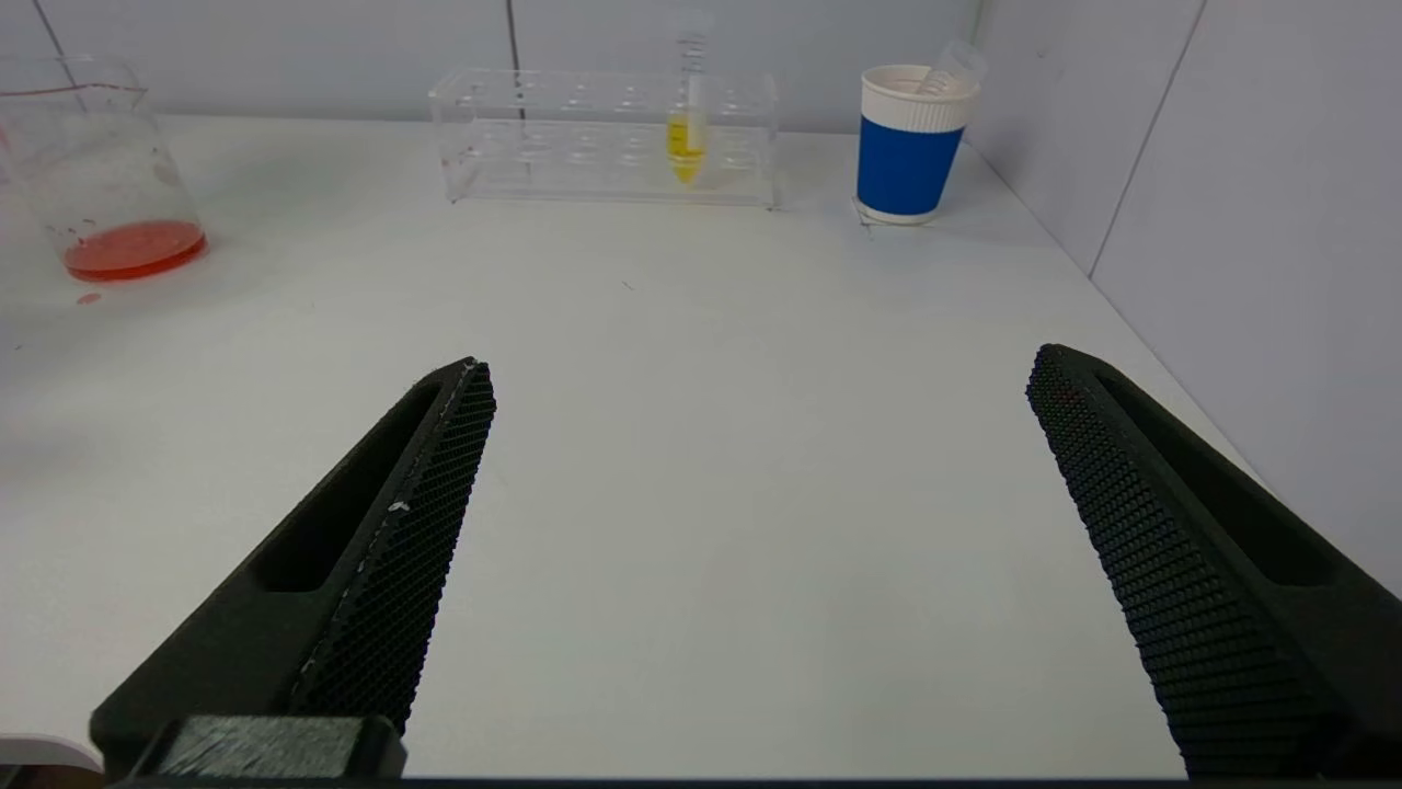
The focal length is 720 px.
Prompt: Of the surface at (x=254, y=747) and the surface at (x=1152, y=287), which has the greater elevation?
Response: surface at (x=254, y=747)

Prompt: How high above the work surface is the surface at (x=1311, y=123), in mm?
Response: 130

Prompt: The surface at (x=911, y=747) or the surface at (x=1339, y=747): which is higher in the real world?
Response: surface at (x=1339, y=747)

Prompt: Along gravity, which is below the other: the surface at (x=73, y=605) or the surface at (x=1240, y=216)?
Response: surface at (x=73, y=605)

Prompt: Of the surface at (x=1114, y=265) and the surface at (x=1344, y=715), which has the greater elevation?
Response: surface at (x=1344, y=715)

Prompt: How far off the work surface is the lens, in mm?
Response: 214

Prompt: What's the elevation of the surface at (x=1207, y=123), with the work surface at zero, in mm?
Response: 111

